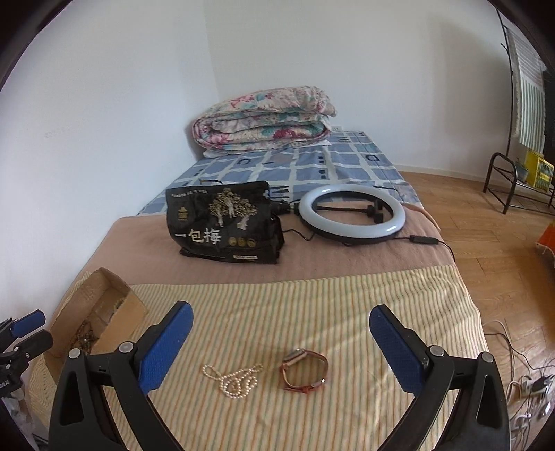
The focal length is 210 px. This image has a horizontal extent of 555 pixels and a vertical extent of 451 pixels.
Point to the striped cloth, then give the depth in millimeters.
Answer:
(312,305), 310 millimeters

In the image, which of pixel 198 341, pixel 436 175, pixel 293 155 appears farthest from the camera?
pixel 436 175

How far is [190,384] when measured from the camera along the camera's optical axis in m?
0.227

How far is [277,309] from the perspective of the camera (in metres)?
0.311

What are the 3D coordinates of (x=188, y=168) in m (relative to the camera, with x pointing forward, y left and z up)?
(1.060, 0.500, 0.405)

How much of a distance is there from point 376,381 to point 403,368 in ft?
0.652

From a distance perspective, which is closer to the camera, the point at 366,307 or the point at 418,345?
the point at 418,345

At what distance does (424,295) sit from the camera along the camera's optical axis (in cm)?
27.7

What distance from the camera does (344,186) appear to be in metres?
0.559

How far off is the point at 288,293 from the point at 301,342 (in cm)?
8.9

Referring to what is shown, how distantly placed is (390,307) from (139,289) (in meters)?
0.473

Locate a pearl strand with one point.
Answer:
(233, 377)

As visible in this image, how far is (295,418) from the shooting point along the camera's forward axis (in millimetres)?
187

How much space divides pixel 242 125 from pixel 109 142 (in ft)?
2.150

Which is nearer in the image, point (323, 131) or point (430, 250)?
point (430, 250)

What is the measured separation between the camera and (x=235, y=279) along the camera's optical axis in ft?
1.234

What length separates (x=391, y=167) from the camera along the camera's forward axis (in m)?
0.727

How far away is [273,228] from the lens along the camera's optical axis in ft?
1.183

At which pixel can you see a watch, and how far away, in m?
(305, 372), 0.233 m

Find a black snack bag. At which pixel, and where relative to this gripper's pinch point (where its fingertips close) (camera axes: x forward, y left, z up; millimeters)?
(222,222), offset (253, 105, 71)

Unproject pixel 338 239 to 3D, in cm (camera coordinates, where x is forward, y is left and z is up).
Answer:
(39.7, -11.3, 0.4)

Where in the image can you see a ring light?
(352, 214)
